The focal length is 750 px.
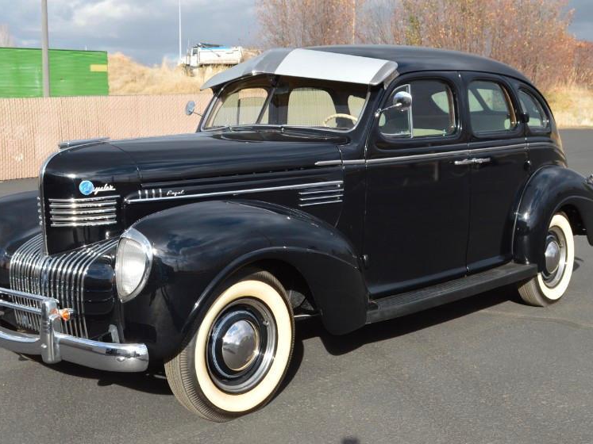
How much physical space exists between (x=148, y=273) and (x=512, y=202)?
322 centimetres

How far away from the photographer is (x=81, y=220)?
3.98m

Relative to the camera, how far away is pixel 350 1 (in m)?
25.8

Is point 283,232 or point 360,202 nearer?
point 283,232

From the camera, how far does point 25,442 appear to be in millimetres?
3582

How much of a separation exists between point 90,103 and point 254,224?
15.9 m

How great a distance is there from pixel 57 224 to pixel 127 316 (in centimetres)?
81

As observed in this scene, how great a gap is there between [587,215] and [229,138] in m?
3.21

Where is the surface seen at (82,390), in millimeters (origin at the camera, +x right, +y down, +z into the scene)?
(-1206, 953, 4263)

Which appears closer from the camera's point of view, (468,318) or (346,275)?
(346,275)

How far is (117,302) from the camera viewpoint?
3.63 metres

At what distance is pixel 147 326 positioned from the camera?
11.4ft

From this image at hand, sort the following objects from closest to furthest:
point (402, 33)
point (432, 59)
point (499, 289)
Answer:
point (432, 59), point (499, 289), point (402, 33)

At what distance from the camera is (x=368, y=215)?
4.70 m

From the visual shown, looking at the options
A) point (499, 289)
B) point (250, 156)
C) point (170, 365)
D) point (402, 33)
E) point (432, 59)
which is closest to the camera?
point (170, 365)

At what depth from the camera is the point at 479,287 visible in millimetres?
5178

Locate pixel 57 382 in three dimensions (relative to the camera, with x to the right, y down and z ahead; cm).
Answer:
(-139, 93, 439)

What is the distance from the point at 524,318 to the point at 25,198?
3.68m

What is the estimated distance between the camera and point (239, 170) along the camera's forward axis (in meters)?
4.24

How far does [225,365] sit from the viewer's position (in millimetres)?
3802

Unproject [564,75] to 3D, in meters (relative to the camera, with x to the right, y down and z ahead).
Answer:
(15.37, -8.41, 43.14)

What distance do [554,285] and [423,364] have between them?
6.51 ft

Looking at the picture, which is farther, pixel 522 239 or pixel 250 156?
pixel 522 239
